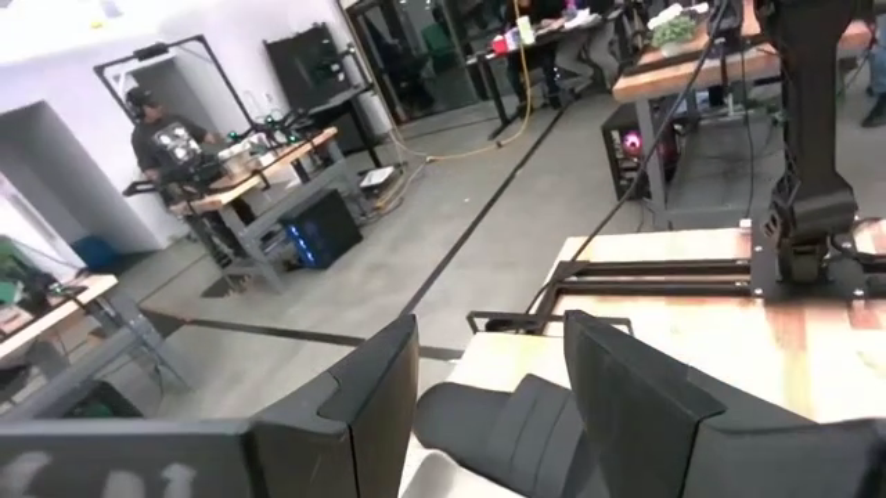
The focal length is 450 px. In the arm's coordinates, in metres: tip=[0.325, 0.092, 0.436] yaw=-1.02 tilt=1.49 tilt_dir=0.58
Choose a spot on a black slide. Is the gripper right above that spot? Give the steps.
Black slide: pixel (499, 429)
Where the gripper would land: below the image
Gap right in the image ≈ -0.044 m
Gap up in the image ≈ 0.190 m
Image right, in the arm's axes = (cos(yaw), sin(yaw)) = (cos(-1.02), sin(-1.02)) = (0.523, -0.852)
Image up, in the arm's axes = (-sin(yaw), cos(yaw)) = (0.852, 0.523)
Move = gap right × image right + gap up × image up = -0.044 × (0.523, -0.852) + 0.190 × (0.852, 0.523) = (0.139, 0.137) m
New position = tip + move = (0.325, 0.092) + (0.139, 0.137) = (0.464, 0.229) m
Length of the move = √(0.139² + 0.137²) = 0.195 m
Lined up (within 0.02 m)? 0.195 ≥ 0.02, so no
